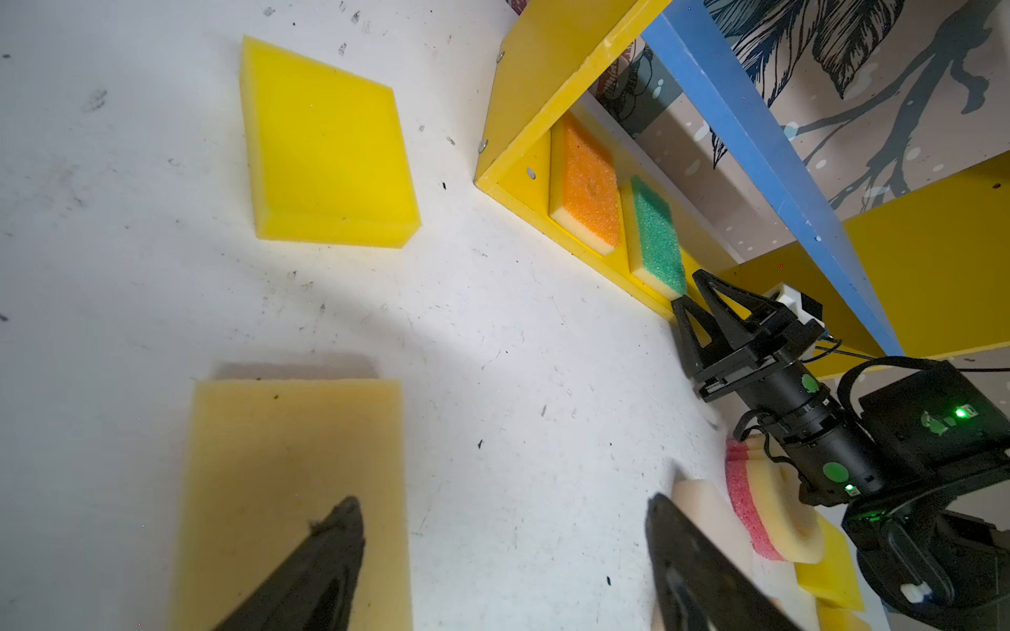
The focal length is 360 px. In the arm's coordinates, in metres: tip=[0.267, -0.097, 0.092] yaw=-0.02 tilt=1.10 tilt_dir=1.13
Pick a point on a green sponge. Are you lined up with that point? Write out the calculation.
Green sponge: pixel (654, 248)
Going straight down, the gripper lands at: (397, 512)
Gap right in the picture ≈ 0.233 m
Gap up in the picture ≈ 0.214 m
Picture right, in the arm's axes = (cos(yaw), sin(yaw)) = (cos(-0.02), sin(-0.02)) = (1.000, -0.020)
Picture up, in the arm's axes = (-sin(yaw), cos(yaw)) = (0.020, 1.000)
Move = gap right × picture right + gap up × picture up = 0.233 × (1.000, -0.020) + 0.214 × (0.020, 1.000) = (0.237, 0.209) m
New position = tip + move = (0.267, -0.097) + (0.237, 0.209) = (0.504, 0.112) m
Distance to move = √(0.237² + 0.209²) = 0.316 m
Lined up (within 0.02 m)? 0.316 ≥ 0.02, so no
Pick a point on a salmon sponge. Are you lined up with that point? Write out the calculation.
Salmon sponge: pixel (584, 178)
Going straight down, the gripper lands at: (397, 512)
Gap right in the picture ≈ 0.129 m
Gap up in the picture ≈ 0.235 m
Picture right, in the arm's axes = (cos(yaw), sin(yaw)) = (cos(-0.02), sin(-0.02)) = (1.000, -0.020)
Picture up, in the arm's axes = (-sin(yaw), cos(yaw)) = (0.020, 1.000)
Move = gap right × picture right + gap up × picture up = 0.129 × (1.000, -0.020) + 0.235 × (0.020, 1.000) = (0.134, 0.232) m
New position = tip + move = (0.267, -0.097) + (0.134, 0.232) = (0.401, 0.135) m
Distance to move = √(0.134² + 0.232²) = 0.268 m
Lined up (within 0.02 m)? 0.268 ≥ 0.02, so no
